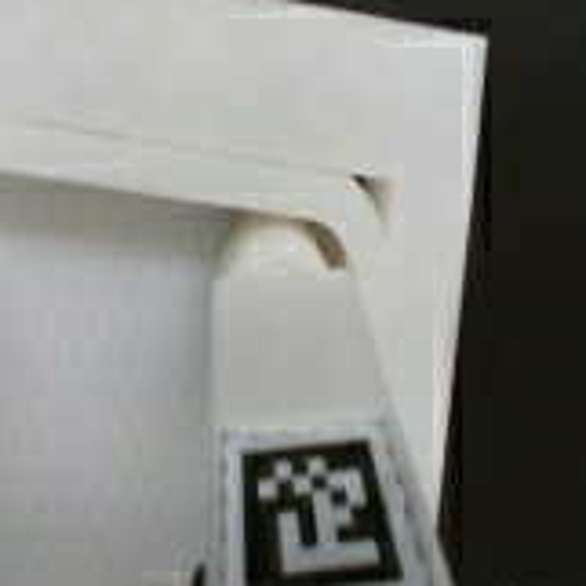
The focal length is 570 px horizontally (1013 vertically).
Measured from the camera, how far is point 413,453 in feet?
0.508

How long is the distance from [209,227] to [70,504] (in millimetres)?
64

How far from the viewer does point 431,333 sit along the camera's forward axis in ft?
0.492

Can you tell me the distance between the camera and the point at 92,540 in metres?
0.176

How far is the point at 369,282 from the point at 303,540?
0.074 m

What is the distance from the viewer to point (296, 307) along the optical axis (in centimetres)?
12.2

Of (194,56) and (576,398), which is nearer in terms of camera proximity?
(194,56)

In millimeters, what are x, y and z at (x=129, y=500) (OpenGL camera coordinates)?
(-50, -36, -176)

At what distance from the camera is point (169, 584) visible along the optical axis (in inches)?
7.14

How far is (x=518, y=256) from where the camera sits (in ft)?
0.594

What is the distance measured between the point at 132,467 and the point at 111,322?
0.026 m

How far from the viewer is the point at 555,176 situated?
0.178 m

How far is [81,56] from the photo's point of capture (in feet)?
0.430

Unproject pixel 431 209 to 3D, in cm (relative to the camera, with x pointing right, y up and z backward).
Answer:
(3.5, 1.2, -14.5)

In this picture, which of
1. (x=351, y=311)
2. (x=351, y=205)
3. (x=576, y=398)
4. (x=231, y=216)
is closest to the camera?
(x=351, y=311)

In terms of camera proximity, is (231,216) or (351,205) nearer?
(351,205)
